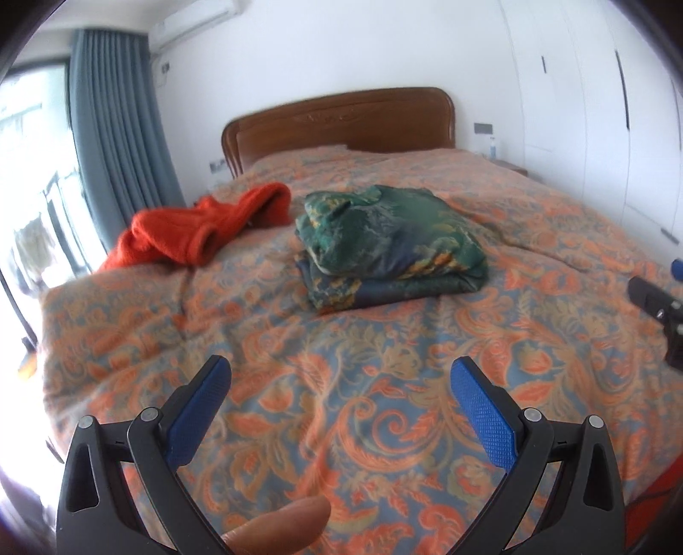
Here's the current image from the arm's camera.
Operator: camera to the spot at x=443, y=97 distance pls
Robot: 1.54 m
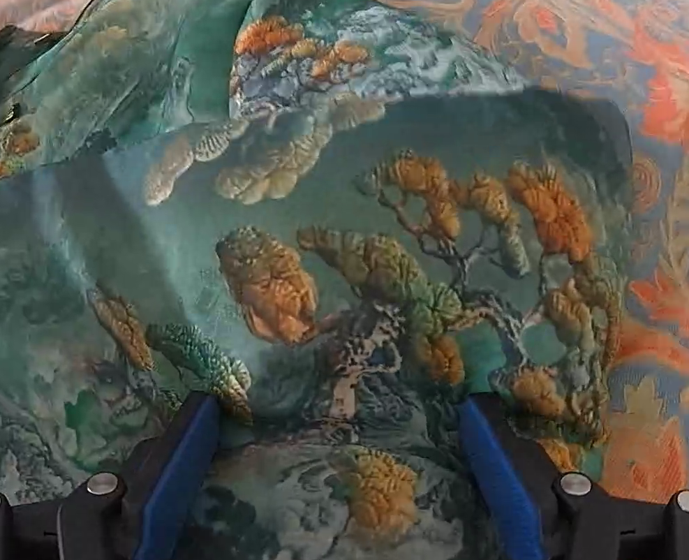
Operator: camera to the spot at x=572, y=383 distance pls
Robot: 0.10 m
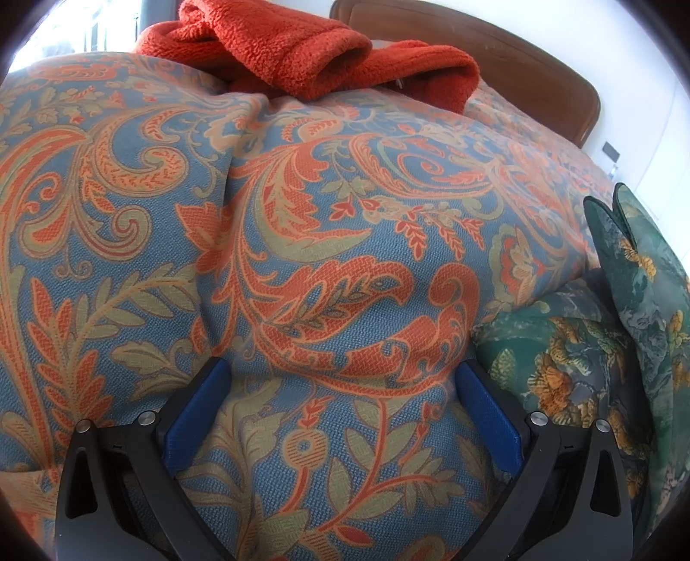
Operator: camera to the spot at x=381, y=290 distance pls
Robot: 0.10 m
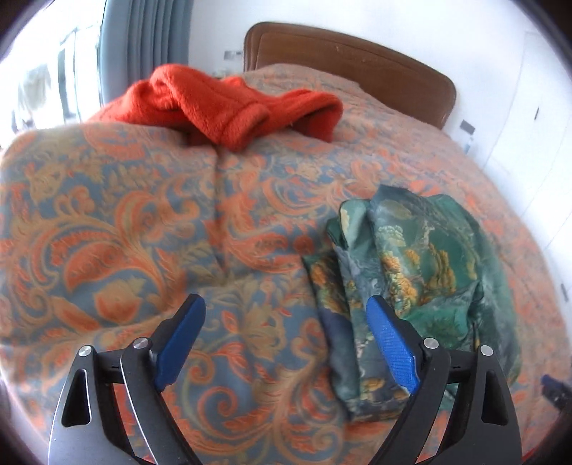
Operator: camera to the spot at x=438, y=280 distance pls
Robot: 0.15 m
